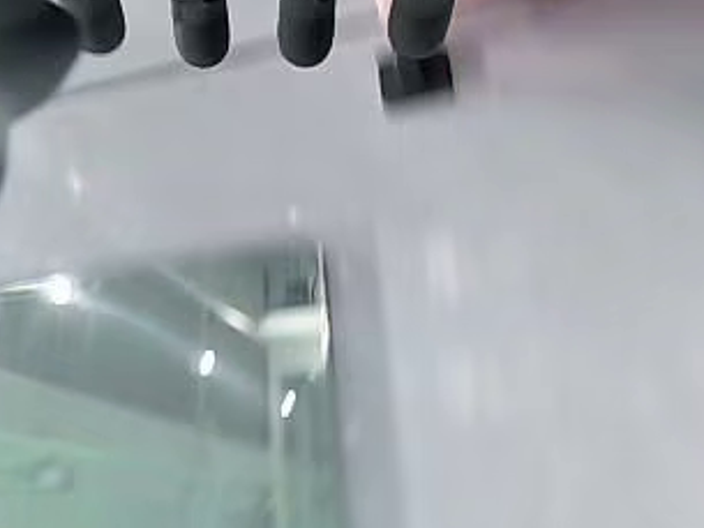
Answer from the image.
From the lens, point (398, 314) is about twenty-three inches away.
The vector from point (398, 314) to point (204, 44) has a length of seventeen inches.
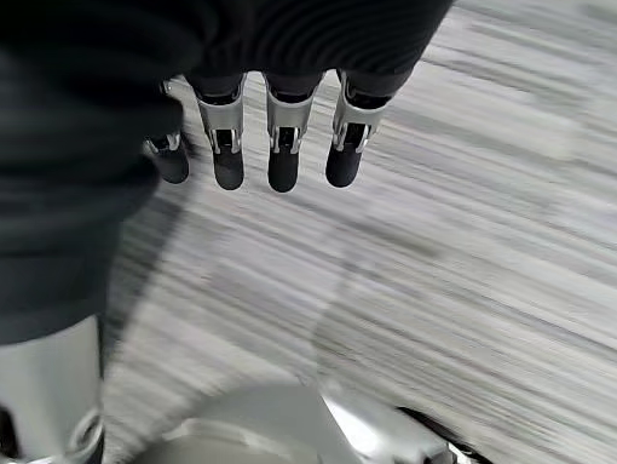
From the lens, point (610, 373) is about twenty-two inches away.
The vector from point (388, 198) to point (500, 85) has a length of ten inches.
